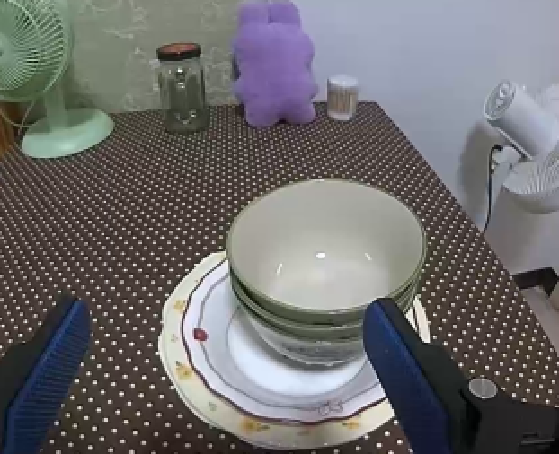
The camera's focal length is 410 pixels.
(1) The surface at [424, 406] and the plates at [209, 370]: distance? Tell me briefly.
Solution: 21.1 centimeters or so.
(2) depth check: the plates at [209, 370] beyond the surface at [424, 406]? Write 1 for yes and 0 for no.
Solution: 1
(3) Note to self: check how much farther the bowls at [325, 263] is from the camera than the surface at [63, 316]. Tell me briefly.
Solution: The gap is 19.1 centimeters.
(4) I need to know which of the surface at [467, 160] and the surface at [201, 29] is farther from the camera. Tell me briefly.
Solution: The surface at [467, 160] is the farther one.
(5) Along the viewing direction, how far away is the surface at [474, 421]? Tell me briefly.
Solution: Close to 7.3 centimeters.
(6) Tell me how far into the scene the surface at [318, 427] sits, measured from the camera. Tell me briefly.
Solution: Around 23.7 centimeters.
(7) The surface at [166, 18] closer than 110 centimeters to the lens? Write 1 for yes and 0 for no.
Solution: 1
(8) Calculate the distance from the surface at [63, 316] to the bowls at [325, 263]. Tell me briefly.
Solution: ~21.0 centimeters
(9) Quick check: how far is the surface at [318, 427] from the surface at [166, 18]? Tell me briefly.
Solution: Best guess: 67.6 centimeters.
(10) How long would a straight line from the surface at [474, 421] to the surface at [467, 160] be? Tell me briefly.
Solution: Around 97.5 centimeters, point to point.
